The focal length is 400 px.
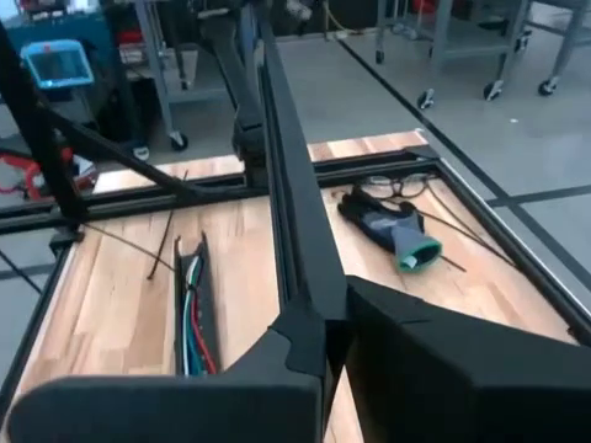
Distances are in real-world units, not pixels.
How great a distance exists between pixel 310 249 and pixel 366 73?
4.005 m

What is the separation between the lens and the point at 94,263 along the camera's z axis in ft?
2.200

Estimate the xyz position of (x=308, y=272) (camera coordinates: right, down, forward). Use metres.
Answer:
(0.003, 0.013, 0.099)

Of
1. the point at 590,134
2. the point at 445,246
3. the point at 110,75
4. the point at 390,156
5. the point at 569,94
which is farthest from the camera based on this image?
the point at 569,94

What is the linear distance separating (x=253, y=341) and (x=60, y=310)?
1.000ft

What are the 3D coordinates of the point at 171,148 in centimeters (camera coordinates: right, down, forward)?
(-85.5, -50.5, 273.4)

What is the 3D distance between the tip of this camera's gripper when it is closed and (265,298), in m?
0.500

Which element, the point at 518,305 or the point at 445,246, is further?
the point at 445,246

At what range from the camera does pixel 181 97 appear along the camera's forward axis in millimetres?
2649

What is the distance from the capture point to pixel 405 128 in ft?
9.500

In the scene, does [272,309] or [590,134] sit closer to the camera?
[272,309]

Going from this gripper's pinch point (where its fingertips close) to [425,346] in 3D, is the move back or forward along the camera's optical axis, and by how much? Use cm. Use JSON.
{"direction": "back", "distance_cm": 5.1}

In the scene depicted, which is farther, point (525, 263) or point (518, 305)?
point (525, 263)

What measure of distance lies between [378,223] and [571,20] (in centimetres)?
330.8

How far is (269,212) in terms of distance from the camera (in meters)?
0.764

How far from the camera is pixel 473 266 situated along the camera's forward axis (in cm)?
62.8

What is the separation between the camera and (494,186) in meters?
2.289

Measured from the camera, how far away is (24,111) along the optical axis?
2.017 ft

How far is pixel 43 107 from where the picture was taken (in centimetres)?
62.4

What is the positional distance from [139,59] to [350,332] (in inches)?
139.89

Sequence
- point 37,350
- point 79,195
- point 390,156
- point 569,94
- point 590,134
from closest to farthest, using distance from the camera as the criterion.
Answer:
point 37,350
point 79,195
point 390,156
point 590,134
point 569,94

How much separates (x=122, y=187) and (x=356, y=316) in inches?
33.70

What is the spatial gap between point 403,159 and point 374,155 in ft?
0.201

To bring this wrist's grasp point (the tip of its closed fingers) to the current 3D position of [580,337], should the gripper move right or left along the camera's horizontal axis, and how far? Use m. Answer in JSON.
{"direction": "right", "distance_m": 0.360}

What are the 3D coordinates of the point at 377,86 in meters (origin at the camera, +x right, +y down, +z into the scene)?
(0.719, -1.185, 3.514)

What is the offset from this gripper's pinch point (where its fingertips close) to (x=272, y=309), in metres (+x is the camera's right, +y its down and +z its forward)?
(-0.042, 0.109, 0.471)

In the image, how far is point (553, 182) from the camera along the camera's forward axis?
2.296m
